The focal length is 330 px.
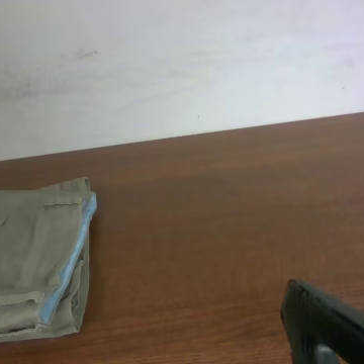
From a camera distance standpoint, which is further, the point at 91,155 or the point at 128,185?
the point at 91,155

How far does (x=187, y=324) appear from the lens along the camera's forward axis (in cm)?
28.1

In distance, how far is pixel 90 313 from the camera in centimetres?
29.1

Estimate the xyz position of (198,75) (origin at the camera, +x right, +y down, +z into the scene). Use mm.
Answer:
(27, -188, 590)

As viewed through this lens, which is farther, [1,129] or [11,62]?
[1,129]

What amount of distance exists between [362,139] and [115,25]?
439mm

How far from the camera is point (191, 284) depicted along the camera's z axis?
0.320 metres

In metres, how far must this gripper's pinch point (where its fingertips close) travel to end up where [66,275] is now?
0.227

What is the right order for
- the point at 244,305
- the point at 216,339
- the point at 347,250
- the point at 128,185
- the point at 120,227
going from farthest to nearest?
the point at 128,185, the point at 120,227, the point at 347,250, the point at 244,305, the point at 216,339

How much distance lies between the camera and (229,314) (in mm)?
291

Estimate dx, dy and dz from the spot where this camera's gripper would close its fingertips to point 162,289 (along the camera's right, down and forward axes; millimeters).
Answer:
(-3, 69, 221)

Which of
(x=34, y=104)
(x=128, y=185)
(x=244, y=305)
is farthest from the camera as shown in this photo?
(x=34, y=104)

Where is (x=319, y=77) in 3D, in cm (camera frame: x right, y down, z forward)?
(24.1, -18.8, 63.4)

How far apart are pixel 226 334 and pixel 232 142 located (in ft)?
1.253

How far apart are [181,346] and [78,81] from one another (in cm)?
46.0

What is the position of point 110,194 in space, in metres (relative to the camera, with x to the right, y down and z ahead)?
(-0.104, 0.018, 0.467)

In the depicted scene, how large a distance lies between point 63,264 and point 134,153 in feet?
1.008

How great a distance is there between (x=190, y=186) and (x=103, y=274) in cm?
19.3

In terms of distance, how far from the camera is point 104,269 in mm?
338

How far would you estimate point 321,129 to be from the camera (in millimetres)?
624

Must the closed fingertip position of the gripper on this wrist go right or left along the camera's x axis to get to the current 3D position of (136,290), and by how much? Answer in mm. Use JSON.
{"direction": "left", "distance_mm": 28}

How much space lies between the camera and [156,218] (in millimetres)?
414

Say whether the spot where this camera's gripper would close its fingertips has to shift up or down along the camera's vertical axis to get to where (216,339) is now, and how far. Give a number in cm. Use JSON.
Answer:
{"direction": "down", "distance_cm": 9.3}

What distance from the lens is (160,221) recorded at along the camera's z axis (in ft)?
1.344

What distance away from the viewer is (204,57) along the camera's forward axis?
1.893ft

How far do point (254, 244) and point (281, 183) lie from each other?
0.136 meters

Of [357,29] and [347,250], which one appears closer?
[347,250]
